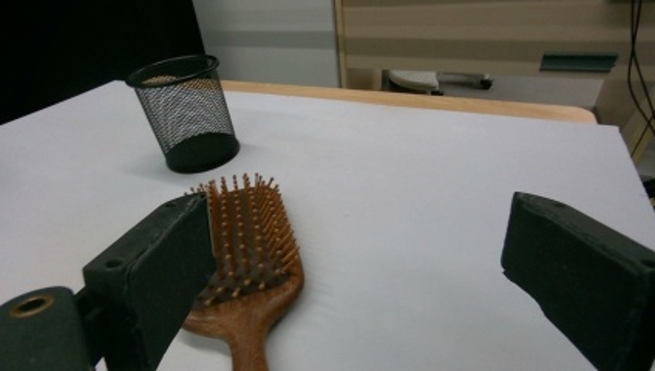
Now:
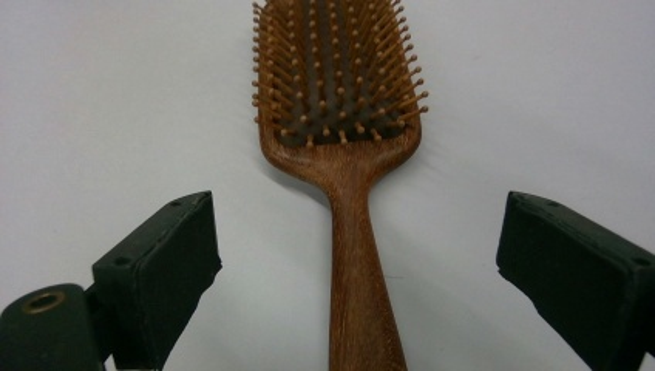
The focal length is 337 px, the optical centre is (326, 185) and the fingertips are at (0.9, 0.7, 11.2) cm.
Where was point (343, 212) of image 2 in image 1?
[240, 354]
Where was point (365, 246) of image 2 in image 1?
out of view
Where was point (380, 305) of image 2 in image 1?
out of view
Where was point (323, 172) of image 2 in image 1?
[224, 324]
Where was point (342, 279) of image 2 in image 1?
out of view
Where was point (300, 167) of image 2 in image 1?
[205, 325]
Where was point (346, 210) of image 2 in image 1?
[242, 352]
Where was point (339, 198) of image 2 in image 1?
[236, 343]
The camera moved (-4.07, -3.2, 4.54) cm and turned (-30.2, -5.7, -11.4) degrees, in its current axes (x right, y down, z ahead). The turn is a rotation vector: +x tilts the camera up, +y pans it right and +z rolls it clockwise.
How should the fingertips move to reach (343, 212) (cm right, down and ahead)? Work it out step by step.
Same point in image 1: (240, 354)
Lens distortion: small
Without the rotation = (240, 354) rotated by (30.2, 5.7, 11.4) degrees = (270, 149)
Shift in x = 270 − 343 = -73 px
Pixels from centre = 270 − 326 = -56 px
Depth = (focal length × move right − pixels from centre × move ahead) / shift = (337 × (-4.07) − (-56) × 4.54) / (-73) = (-1371.59 − (-254.24)) / (-73) = -1117.35 / (-73) = 15.3 cm
Right of the camera = (x − centre x) × depth / focal length = (343 − 326) × 15.3 / 337 = 0.8 cm
Down from the camera = (y − centre y) × depth / focal length = (212 − 185) × 15.3 / 337 = 1.2 cm
Offset = (right, down, depth) − fingertips = (0.8, 1.2, 15.3) − (0.9, 0.7, 11.2) = (-0.1, 0.5, 4.1) cm
Between the fingers? no
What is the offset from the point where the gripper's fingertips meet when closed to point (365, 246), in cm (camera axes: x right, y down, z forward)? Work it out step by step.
Same point in image 1: out of view, so can't triangulate
Depth ≈ 14.2 cm
Right of the camera = (x − centre x) × depth / focal length = (365 − 326) × 14.2 / 337 = 1.6 cm
Down from the camera = (y − centre y) × depth / focal length = (246 − 185) × 14.2 / 337 = 2.6 cm
Offset = (right, down, depth) − fingertips = (1.6, 2.6, 14.2) − (0.9, 0.7, 11.2) = (0.7, 1.9, 3.0) cm
Between the fingers? no
